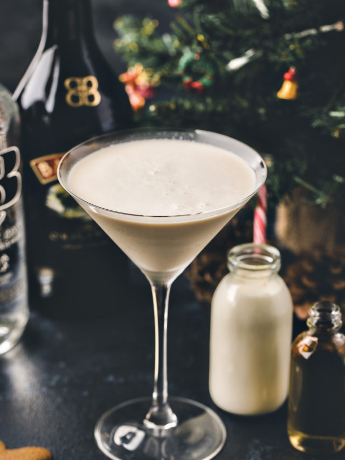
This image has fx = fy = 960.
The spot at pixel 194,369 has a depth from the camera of 24 inches.
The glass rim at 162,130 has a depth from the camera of 23 inches.
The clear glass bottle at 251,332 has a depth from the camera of 22 inches.
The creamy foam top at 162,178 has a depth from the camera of 21 inches.
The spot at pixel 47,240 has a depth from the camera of 26 inches.
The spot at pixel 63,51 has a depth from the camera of 25 inches.
